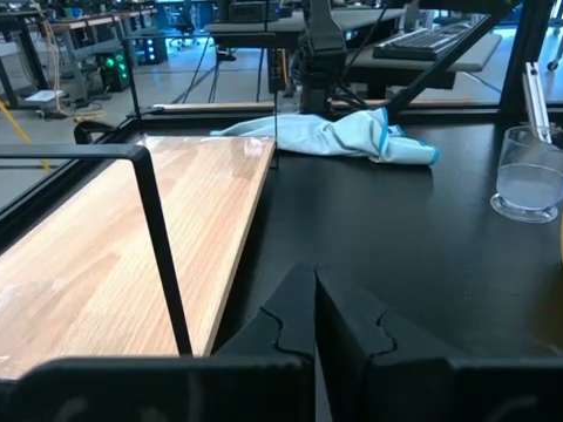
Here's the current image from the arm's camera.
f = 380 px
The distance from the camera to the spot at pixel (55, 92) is 3.571 m.
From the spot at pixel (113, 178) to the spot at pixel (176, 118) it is 0.353 m.
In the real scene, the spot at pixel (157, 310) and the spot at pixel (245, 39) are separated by 1.044 m, point to point.
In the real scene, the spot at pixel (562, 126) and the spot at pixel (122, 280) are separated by 0.807 m, point to point.
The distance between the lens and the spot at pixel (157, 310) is 0.254 m.
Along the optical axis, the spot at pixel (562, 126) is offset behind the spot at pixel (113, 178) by 0.266 m.
